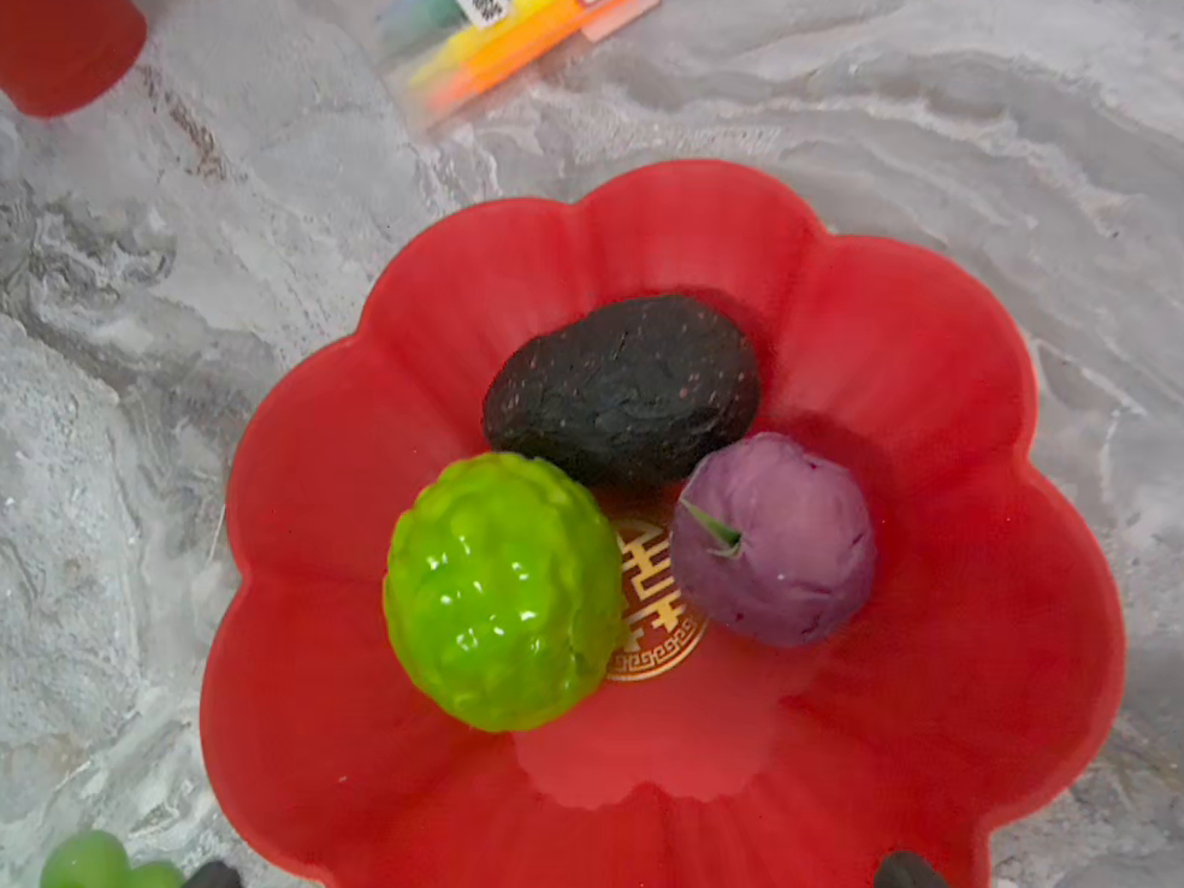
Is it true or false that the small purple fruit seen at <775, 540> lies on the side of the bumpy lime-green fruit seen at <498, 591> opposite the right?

false

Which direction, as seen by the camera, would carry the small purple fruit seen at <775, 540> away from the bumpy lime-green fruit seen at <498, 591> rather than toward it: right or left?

right

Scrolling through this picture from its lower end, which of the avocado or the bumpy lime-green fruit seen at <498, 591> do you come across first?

the bumpy lime-green fruit

